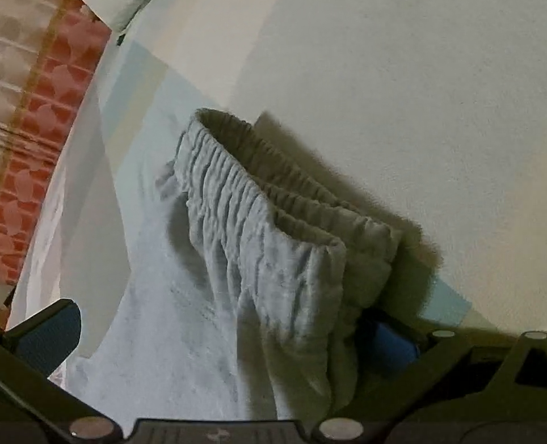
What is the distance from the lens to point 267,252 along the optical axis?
12.5cm

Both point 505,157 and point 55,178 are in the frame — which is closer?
point 505,157

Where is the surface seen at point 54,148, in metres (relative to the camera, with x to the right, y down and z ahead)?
(-1.314, -0.442, 2.303)

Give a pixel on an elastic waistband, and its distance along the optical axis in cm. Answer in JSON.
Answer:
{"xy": [261, 215], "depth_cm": 13.4}

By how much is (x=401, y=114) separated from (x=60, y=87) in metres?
2.49

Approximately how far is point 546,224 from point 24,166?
2.71 metres

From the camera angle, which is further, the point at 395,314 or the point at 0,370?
the point at 395,314

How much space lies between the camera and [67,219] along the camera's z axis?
0.76m

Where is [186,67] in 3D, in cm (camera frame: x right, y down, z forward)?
(-8.7, -15.9, 41.1)

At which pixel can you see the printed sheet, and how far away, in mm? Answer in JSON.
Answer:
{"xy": [459, 73], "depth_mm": 138}

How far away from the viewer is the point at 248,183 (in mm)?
146

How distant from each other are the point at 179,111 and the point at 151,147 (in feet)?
0.20

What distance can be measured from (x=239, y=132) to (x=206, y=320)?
86mm

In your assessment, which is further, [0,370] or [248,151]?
[248,151]

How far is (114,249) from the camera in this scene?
16.98 inches

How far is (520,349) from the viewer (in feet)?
0.26

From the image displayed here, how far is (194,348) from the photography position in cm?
19.3

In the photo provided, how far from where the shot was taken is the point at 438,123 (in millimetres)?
143

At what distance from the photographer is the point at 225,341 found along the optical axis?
0.571 feet
